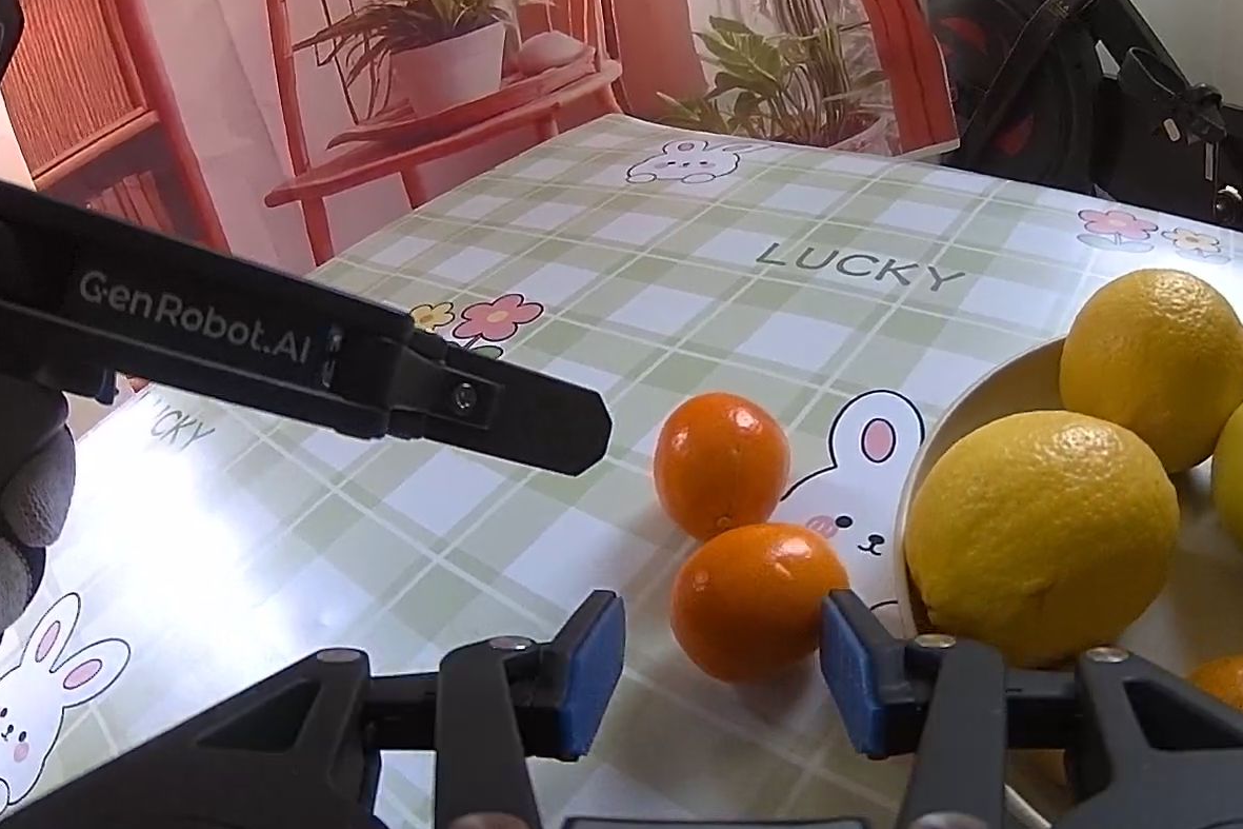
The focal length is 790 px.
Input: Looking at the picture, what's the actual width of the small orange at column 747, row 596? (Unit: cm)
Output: approx. 3.5 centimeters
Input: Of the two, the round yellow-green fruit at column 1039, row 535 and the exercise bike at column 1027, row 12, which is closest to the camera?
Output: the round yellow-green fruit
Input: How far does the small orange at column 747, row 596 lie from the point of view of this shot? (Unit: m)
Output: approx. 0.141 meters
